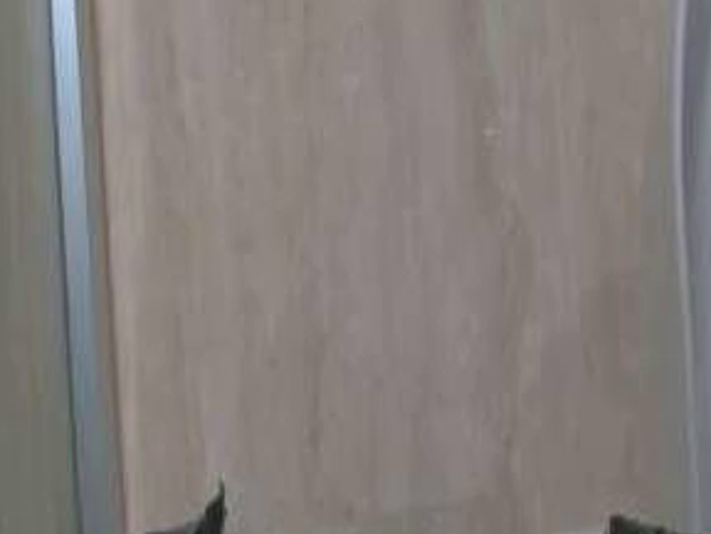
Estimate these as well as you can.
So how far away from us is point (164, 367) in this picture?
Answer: ~0.714 metres
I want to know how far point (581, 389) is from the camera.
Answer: ~0.710 metres
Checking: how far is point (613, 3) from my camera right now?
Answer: ~0.751 metres
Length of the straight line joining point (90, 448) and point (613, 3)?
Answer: ~0.559 metres
